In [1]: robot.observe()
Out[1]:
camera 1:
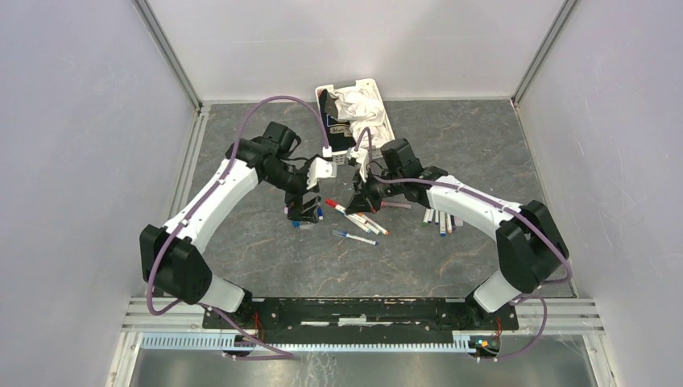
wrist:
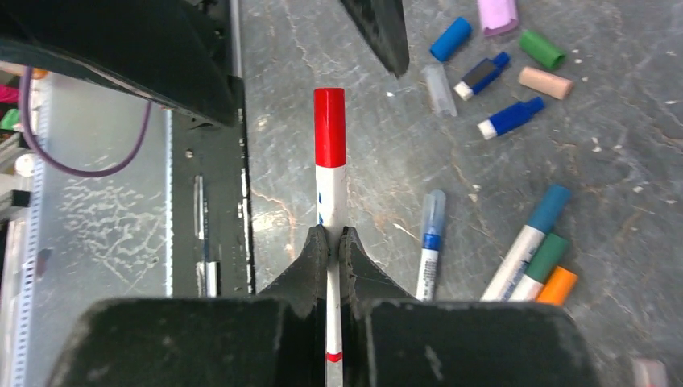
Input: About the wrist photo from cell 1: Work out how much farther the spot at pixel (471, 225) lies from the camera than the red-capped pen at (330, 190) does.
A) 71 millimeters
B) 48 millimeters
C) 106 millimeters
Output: C) 106 millimeters
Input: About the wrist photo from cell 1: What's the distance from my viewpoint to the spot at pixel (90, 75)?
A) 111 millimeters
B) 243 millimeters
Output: A) 111 millimeters
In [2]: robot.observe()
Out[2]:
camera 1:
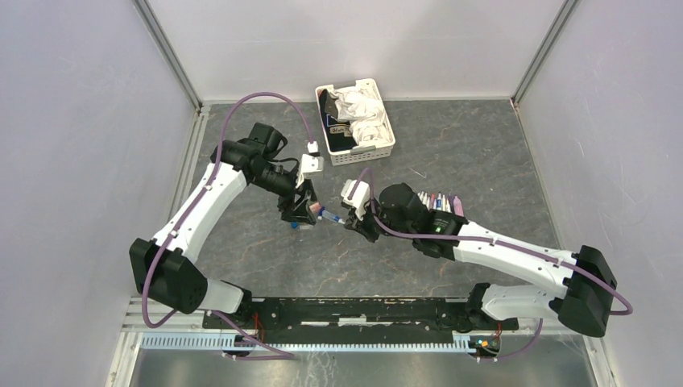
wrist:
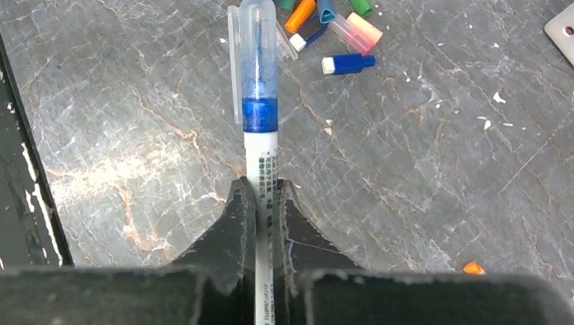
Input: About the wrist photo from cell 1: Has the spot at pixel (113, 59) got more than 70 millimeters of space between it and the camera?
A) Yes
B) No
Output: A) Yes
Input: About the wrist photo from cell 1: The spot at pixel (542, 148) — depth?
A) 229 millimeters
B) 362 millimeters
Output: A) 229 millimeters
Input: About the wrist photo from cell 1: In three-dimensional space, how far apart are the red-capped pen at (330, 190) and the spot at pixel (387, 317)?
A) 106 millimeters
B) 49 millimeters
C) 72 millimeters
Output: A) 106 millimeters
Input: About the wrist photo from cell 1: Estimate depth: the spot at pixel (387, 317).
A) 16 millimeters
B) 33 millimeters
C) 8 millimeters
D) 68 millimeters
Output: B) 33 millimeters
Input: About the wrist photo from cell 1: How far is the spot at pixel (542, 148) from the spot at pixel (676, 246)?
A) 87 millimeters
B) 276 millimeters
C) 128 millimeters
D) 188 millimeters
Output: A) 87 millimeters
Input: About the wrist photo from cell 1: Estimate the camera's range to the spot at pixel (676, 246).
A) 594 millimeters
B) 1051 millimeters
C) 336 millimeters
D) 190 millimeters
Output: D) 190 millimeters
